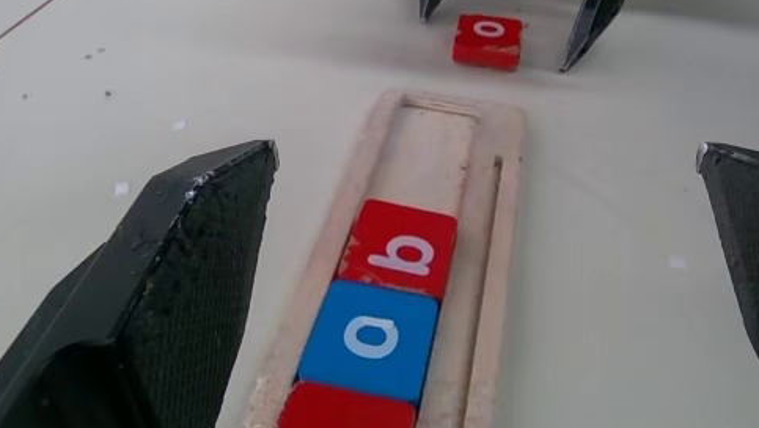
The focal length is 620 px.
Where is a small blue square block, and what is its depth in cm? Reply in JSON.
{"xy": [371, 337], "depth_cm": 16.3}
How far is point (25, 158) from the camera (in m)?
0.214
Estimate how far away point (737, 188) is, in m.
0.091
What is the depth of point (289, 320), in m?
0.172
